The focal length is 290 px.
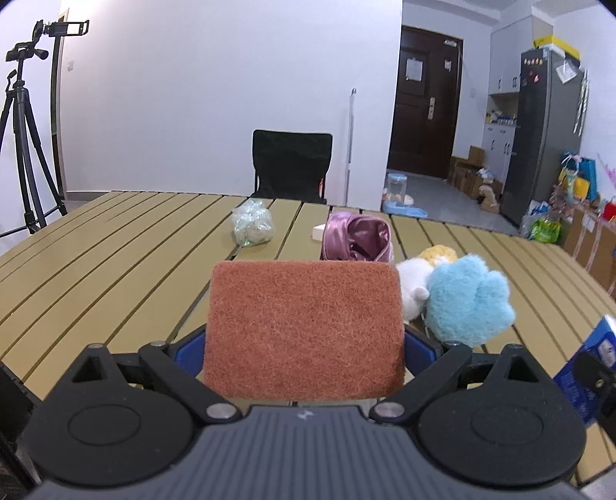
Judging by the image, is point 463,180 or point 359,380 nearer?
point 359,380

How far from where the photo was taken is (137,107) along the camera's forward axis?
1.62 metres

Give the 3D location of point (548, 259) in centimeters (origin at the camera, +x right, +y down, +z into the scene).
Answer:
(51.3, 0.3, 45.0)

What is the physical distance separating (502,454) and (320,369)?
0.09 metres

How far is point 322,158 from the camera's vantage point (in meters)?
1.22

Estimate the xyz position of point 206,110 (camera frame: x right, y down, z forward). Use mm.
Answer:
(-645, -950, 1601)

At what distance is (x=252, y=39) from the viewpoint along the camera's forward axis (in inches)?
53.46

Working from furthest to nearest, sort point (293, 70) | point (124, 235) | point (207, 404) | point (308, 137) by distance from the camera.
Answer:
point (293, 70), point (308, 137), point (124, 235), point (207, 404)

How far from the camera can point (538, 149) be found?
1.78m

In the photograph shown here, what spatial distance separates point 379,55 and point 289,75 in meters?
0.55

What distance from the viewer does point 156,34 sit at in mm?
1339

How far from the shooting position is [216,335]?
4.86 inches

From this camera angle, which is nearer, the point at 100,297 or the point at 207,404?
the point at 207,404

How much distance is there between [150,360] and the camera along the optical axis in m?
0.08

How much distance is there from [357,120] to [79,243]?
5.118ft

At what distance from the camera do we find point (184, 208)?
53.2 cm

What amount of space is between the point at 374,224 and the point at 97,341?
10.84 inches

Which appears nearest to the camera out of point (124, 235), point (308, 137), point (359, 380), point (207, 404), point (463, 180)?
point (207, 404)

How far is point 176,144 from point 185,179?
268 mm

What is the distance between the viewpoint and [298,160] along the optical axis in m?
1.24

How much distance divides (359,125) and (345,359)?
1674 millimetres

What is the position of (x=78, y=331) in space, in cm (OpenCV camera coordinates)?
(-23.1, 7.4, 21.6)

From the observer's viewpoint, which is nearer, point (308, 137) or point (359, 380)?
point (359, 380)
